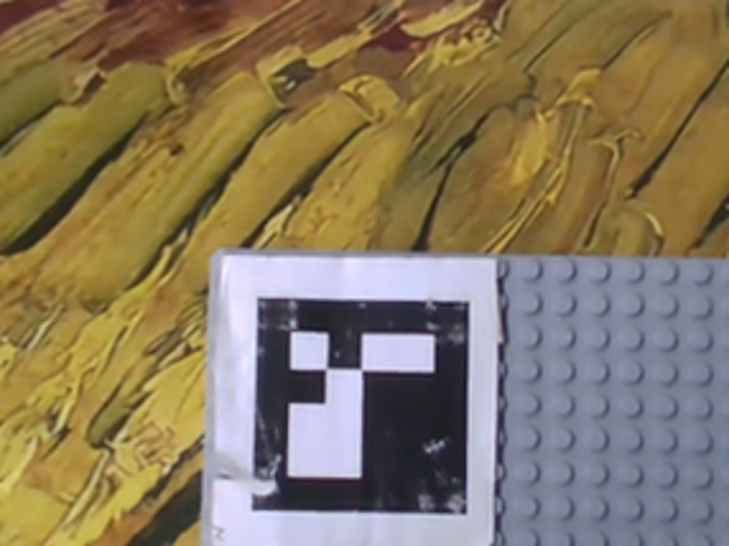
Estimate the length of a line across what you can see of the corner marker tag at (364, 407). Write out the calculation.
Real span ≈ 6.7 cm
Opposite edges: (211, 405), (496, 409)
Apparent span = √((496 - 211)² + (409 - 405)²) = 285 px
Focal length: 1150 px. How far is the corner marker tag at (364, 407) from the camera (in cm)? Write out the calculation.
Depth = focal length × real span / apparent span = 1150 × 6.7 / 285 = 27.0 cm
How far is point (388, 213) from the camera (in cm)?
27.4
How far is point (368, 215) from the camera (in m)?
0.274
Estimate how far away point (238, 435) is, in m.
0.267
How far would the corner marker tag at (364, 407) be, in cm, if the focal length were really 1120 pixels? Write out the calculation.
Depth = focal length × real span / apparent span = 1120 × 6.7 / 285 = 26.3 cm
